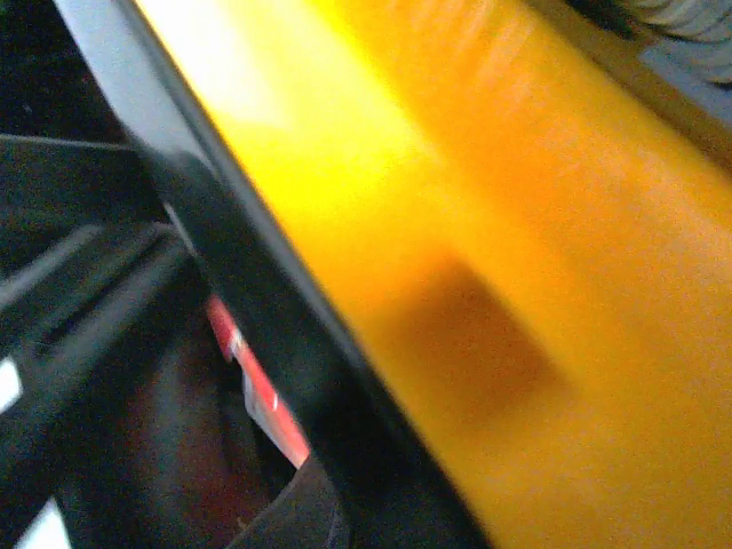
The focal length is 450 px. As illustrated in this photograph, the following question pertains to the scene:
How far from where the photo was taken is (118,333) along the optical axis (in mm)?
62

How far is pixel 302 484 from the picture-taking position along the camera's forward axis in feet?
0.199

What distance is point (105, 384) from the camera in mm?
60

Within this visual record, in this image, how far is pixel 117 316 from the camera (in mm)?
63

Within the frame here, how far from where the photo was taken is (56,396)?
5.6 centimetres

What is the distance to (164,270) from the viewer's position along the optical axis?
0.221 ft

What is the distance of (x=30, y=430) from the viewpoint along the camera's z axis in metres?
0.054

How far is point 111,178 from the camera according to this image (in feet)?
0.201
